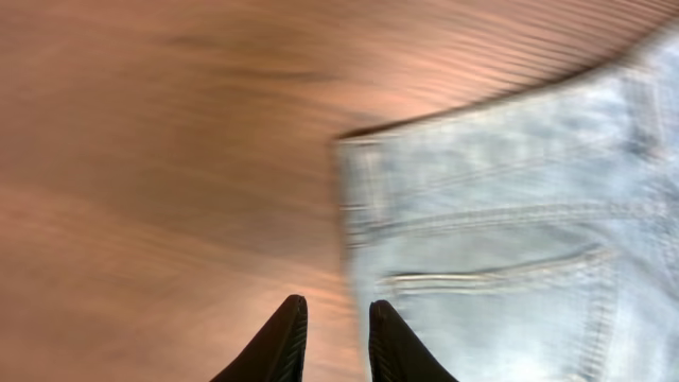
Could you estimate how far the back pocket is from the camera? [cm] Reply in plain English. I'd say 23.7 cm.
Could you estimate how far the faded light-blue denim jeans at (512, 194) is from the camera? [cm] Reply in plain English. I'd say 21.5 cm.
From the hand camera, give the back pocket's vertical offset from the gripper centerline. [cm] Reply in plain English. Approximately 11.5 cm down.
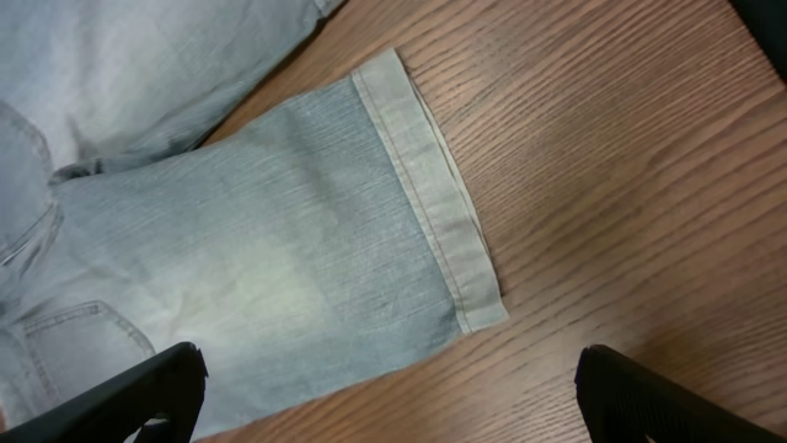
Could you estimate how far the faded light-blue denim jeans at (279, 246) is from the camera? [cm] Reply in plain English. I'd say 32.1 cm.
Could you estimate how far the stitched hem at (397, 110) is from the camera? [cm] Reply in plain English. I'd say 28.2 cm.
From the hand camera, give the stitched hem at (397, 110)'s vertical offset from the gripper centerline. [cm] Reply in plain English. Approximately 2.5 cm up.
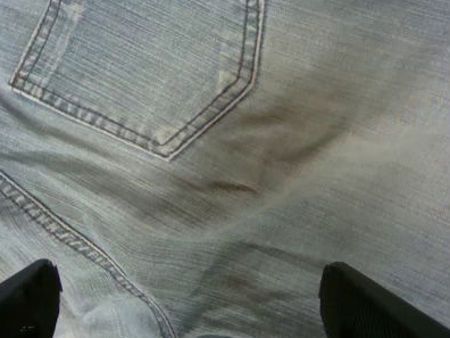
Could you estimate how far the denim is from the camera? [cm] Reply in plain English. I'd say 21.2 cm.
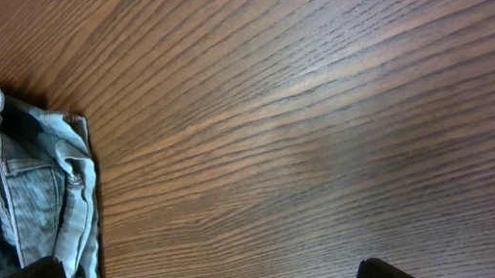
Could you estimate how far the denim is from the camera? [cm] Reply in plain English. I'd say 25.6 cm.
